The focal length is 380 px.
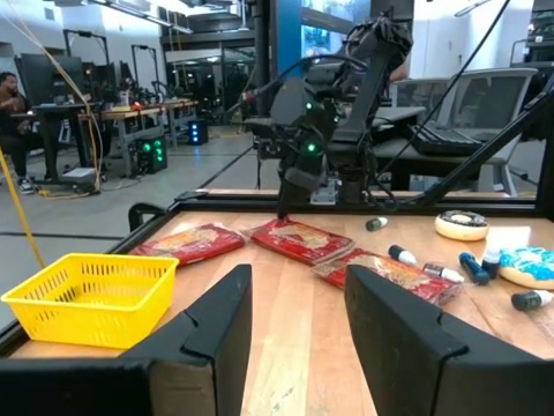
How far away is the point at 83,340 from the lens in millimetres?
371

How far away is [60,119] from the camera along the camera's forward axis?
3.78 meters

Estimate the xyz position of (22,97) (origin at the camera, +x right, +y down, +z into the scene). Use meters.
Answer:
(-2.642, -1.144, 3.759)

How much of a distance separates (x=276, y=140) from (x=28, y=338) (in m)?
0.42

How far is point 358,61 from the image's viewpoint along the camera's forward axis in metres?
0.63

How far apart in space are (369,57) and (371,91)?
6.3 cm

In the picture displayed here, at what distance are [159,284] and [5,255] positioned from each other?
277.8 cm

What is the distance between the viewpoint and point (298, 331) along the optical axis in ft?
1.31

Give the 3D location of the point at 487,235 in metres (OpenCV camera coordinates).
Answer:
(0.349, 0.045, 0.630)

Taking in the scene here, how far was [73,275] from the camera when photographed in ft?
1.49

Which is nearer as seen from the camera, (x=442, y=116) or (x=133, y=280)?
(x=133, y=280)

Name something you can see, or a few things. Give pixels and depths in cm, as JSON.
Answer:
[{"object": "packets", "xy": [301, 240], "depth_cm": 58.5}]

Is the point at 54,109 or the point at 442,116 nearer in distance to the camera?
the point at 442,116

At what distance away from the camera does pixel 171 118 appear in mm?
5249

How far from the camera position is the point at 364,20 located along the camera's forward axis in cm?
70.6

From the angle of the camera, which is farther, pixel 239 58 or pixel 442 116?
pixel 239 58

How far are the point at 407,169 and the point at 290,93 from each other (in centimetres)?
55.6

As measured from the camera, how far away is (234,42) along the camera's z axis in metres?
5.23
